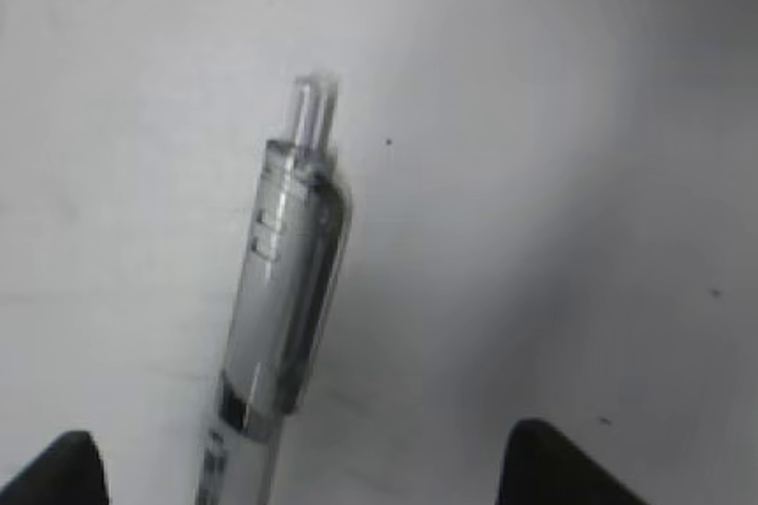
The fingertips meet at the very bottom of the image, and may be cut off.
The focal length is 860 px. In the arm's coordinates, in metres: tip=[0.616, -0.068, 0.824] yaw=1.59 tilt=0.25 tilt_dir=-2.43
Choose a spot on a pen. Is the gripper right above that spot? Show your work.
Pen: pixel (257, 437)
Spot straight below the gripper: (337, 396)
Error right in the image: about -0.014 m
Error up in the image: about -0.006 m
Image right, in the arm's axes = (cos(yaw), sin(yaw)) = (cos(1.59), sin(1.59)) = (-0.019, 1.000)
Image up, in the arm's axes = (-sin(yaw), cos(yaw)) = (-1.000, -0.019)
Move = error right * image right + error up * image up = -0.014 * (-0.019, 1.000) + (-0.006) * (-1.000, -0.019) = (0.006, -0.014) m
New position = tip + move = (0.616, -0.068) + (0.006, -0.014) = (0.622, -0.082) m
Distance to move = sqrt(0.006^2 + (-0.014)^2) = 0.015 m
Lined up (within 0.02 m)? 0.015 < 0.02, so yes
